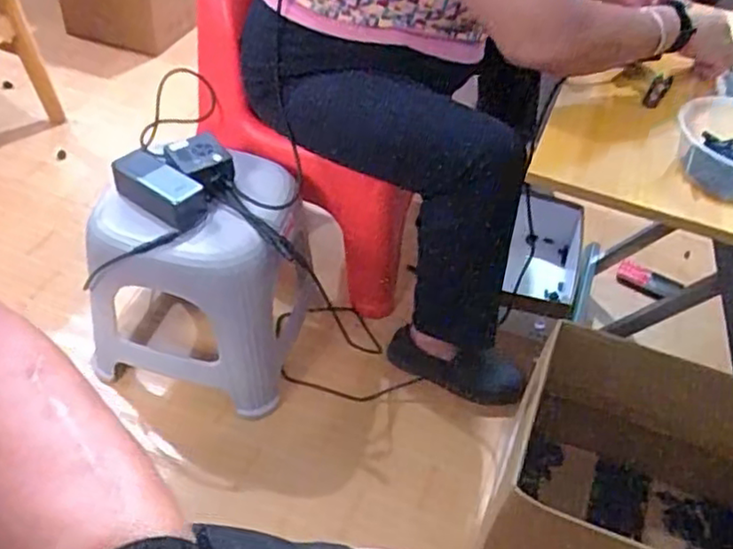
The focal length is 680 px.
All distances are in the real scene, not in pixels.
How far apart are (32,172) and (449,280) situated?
1.00m

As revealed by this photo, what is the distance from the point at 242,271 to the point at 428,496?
1.435ft

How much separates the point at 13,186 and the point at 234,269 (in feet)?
2.89

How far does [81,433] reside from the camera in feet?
0.83

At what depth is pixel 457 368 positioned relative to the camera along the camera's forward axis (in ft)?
3.84

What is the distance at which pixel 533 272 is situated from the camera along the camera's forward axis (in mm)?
1380

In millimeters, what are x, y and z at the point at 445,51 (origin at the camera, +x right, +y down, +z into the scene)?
(120, -340, 1032)

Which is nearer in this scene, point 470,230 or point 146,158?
point 146,158

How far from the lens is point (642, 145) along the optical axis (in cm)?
84.3

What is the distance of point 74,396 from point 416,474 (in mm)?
839

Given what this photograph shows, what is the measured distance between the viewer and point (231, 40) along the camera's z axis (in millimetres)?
1164

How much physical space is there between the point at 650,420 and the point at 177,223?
2.453 ft

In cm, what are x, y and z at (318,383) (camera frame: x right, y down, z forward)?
(-8.2, 18.5, 115.1)

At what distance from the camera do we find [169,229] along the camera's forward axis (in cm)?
96.2

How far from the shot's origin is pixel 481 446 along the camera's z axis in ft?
3.50

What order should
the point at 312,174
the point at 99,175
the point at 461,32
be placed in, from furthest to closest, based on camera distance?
the point at 99,175 → the point at 312,174 → the point at 461,32

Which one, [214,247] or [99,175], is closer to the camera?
[214,247]

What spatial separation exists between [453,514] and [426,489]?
5.6cm

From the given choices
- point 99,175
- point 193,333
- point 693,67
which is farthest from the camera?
point 99,175

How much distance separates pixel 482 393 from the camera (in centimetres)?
115.4

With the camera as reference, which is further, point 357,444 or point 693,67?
point 357,444

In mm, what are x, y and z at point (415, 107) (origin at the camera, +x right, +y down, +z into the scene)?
(75, -255, 1034)

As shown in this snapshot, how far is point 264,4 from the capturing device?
1.07 m
